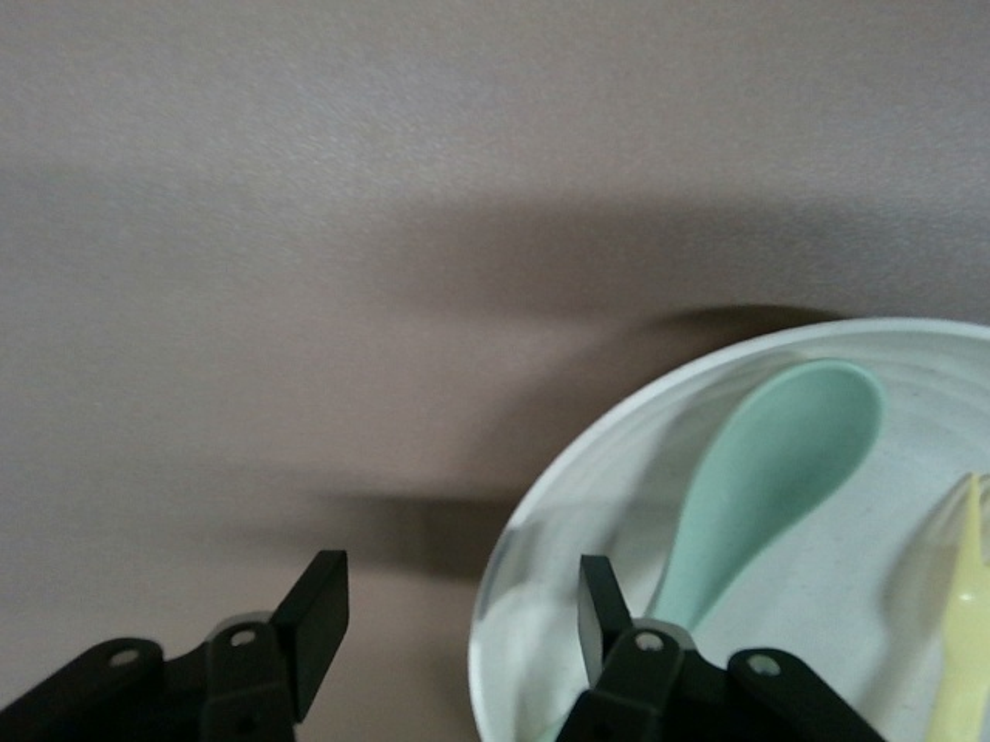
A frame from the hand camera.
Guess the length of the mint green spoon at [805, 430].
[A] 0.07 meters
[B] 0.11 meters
[A] 0.07 meters
